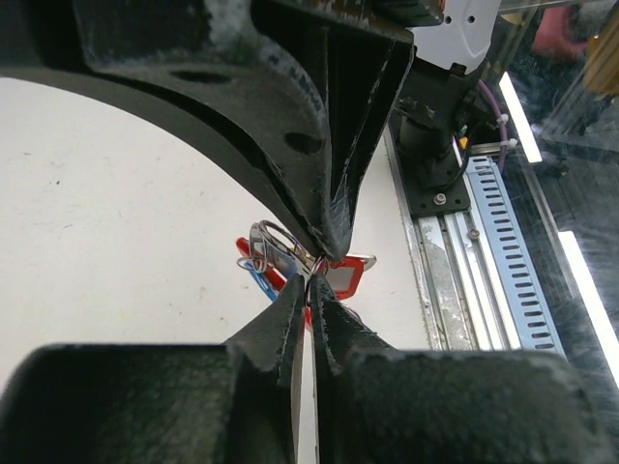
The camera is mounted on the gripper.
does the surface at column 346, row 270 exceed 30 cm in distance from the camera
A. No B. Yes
A. No
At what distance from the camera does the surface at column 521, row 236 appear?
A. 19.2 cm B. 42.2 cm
B. 42.2 cm
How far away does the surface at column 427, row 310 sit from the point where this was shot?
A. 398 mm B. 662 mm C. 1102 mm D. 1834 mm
A. 398 mm
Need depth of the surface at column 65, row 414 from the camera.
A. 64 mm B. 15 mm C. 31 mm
C. 31 mm
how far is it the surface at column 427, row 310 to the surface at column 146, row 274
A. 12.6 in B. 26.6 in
A. 12.6 in
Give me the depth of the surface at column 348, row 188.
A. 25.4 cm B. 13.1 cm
B. 13.1 cm
